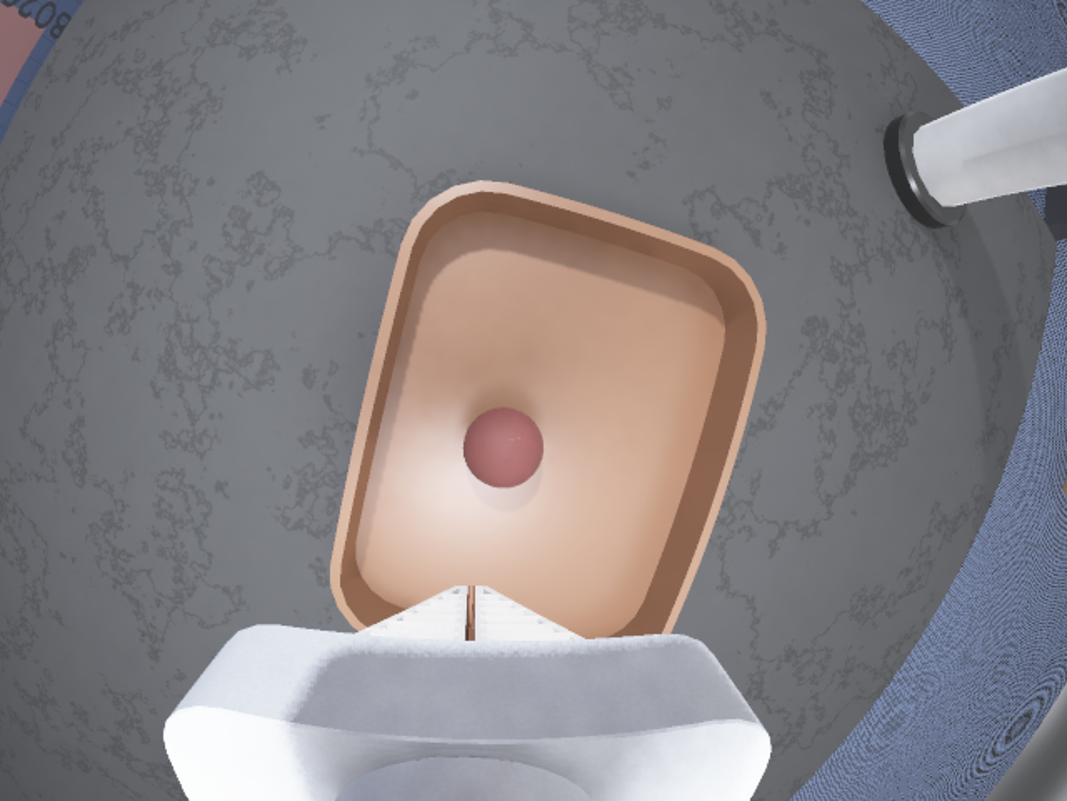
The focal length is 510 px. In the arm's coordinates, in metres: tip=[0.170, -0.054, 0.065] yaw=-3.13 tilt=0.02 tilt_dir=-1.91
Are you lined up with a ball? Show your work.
Ball: pixel (502, 448)
Spot straight below the gripper: (472, 482)
Offset right in the picture ≈ 0.013 m
Offset up in the picture ≈ 0.028 m
Picture right, in the arm's axes = (cos(yaw), sin(yaw)) = (cos(-3.13), sin(-3.13)) = (-1.000, -0.012)
Picture up, in the arm's axes = (-sin(yaw), cos(yaw)) = (0.012, -1.000)
Move = offset right * picture right + offset up * picture up = 0.013 * (-1.000, -0.012) + 0.028 * (0.012, -1.000) = (-0.013, -0.028) m
New position = tip + move = (0.170, -0.054) + (-0.013, -0.028) = (0.157, -0.082) m
Length of the move = sqrt((-0.013)^2 + (-0.028)^2) = 0.031 m
Lined up (within 0.02 m)? 0.031 >= 0.02, so no
